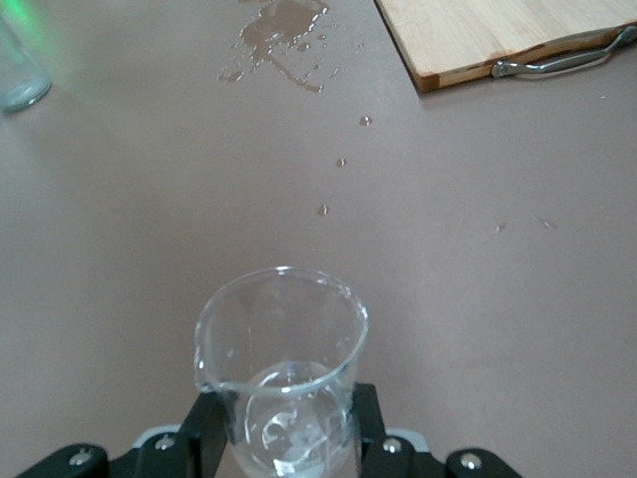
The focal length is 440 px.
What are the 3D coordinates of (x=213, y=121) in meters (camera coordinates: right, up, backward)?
(-0.101, 0.114, -0.429)

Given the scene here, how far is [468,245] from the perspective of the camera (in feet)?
0.916

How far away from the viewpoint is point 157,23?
0.601 m

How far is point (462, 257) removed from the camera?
10.84 inches

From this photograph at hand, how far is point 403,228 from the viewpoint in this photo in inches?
11.75

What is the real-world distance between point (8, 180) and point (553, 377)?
0.507 metres

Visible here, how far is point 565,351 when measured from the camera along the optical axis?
227mm

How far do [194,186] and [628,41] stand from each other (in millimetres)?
376

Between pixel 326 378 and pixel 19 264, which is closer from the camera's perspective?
pixel 326 378

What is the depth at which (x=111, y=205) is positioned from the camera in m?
0.386

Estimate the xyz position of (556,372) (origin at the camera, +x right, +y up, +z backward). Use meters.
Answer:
(0.122, -0.068, -0.222)

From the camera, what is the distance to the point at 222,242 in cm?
32.9

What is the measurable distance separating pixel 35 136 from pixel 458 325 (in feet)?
1.605

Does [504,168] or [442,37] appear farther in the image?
[442,37]

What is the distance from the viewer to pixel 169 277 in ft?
1.048

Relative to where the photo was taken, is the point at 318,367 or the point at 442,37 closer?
the point at 318,367

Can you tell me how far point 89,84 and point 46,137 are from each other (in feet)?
0.310

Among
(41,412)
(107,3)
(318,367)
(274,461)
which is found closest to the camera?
(274,461)

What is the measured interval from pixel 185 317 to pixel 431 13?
1.180ft

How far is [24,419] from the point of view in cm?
27.5

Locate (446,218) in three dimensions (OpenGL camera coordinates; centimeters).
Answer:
(8.6, 1.4, -29.6)

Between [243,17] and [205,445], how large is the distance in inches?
21.50

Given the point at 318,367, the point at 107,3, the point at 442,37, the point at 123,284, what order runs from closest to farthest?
the point at 318,367 → the point at 123,284 → the point at 442,37 → the point at 107,3
